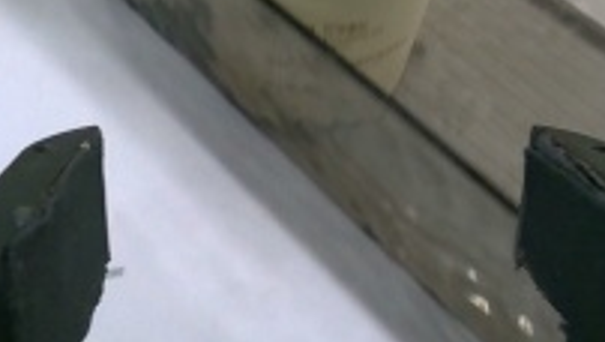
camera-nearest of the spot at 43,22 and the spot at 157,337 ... The spot at 157,337.
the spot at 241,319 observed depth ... 0.22 meters.
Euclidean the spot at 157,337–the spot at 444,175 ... 0.11 meters.
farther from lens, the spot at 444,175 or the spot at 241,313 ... The spot at 241,313.
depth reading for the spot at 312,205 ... 0.24 meters.
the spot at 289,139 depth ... 0.23 meters.
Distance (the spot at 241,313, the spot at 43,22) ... 0.15 meters.
